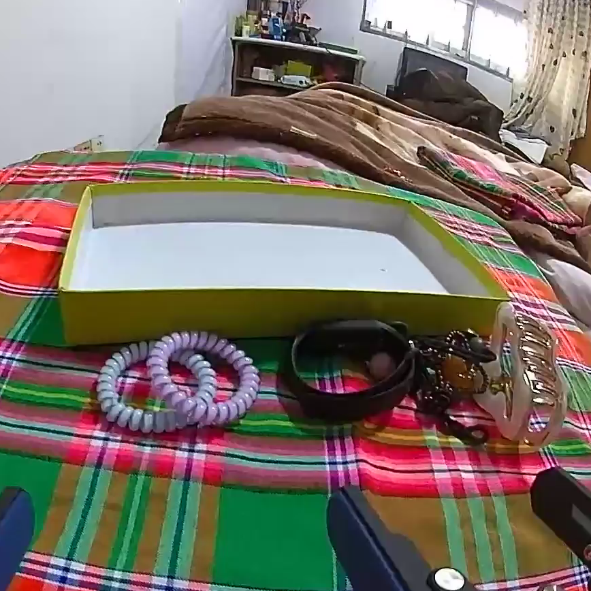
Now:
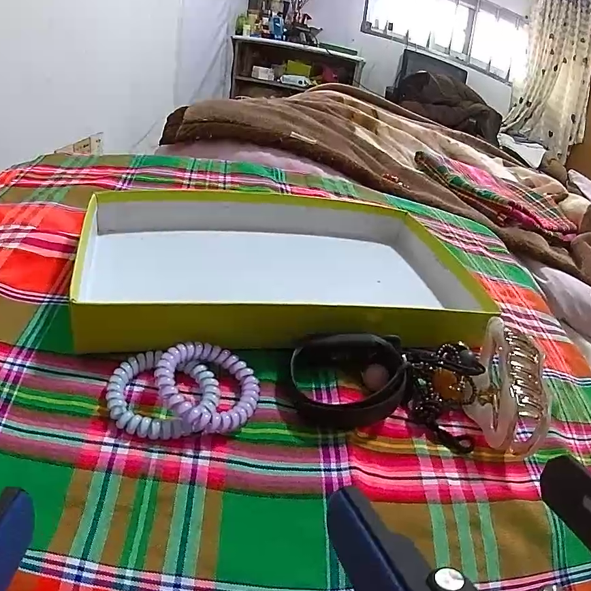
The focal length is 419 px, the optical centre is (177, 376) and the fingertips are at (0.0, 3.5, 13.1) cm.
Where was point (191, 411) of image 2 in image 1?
[185, 402]
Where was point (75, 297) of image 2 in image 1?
[65, 286]
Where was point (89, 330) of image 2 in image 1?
[80, 320]
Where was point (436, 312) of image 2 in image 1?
[444, 297]
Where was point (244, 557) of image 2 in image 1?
[243, 558]
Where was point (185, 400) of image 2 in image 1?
[179, 391]
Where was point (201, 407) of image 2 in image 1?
[196, 398]
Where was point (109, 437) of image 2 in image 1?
[99, 431]
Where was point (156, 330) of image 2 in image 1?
[151, 319]
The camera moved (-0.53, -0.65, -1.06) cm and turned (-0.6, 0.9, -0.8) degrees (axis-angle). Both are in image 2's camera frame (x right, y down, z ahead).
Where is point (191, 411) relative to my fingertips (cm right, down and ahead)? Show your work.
Same point in image 1: (185, 402)
Lens distortion: small
Without the rotation = (185, 402) rotated by (0.6, -0.9, 0.8) degrees = (178, 398)
Shift in x = 178 - 191 = -13 px
Pixels from centre = 178 - 177 = 1 px
Depth = (focal length × move right - pixels from centre × move ahead) / shift = (419 × (-0.53) - 1 × (-1.06)) / (-13) = (-222.07 - (-1.06)) / (-13) = -221.01 / (-13) = 17.0 cm
Right of the camera = (x - centre x) × depth / focal length = (191 - 177) × 17.0 / 419 = 0.6 cm
Down from the camera = (y - centre y) × depth / focal length = (411 - 376) × 17.0 / 419 = 1.4 cm
From the fingertips = (right, down, depth) - fingertips = (0.6, 1.4, 17.0) - (0.0, 3.5, 13.1) = (0.6, -2.1, 3.9) cm
Between the fingers? no
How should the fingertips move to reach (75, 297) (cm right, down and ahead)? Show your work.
Same point in image 1: (65, 286)
Lens distortion: small
Without the rotation = (65, 286) rotated by (0.6, -0.9, 0.8) degrees = (59, 279)
Shift in y = 279 - 297 = -18 px
Pixels from centre = 279 - 376 = -97 px
Depth = (focal length × move down - pixels from centre × move ahead) / shift = (419 × (-0.65) - (-97) × (-1.06)) / (-18) = (-272.35 - 102.82) / (-18) = -375.17 / (-18) = 20.8 cm
Right of the camera ≈ -5.3 cm
Down from the camera ≈ -4.1 cm
From the fingertips = (right, down, depth) - fingertips = (-5.3, -4.1, 20.8) - (0.0, 3.5, 13.1) = (-5.3, -7.6, 7.7) cm
Between the fingers? no
